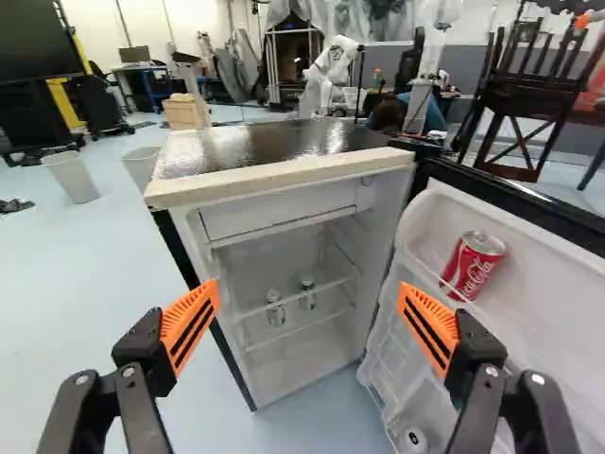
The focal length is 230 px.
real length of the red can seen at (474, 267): 11cm
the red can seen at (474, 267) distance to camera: 32cm
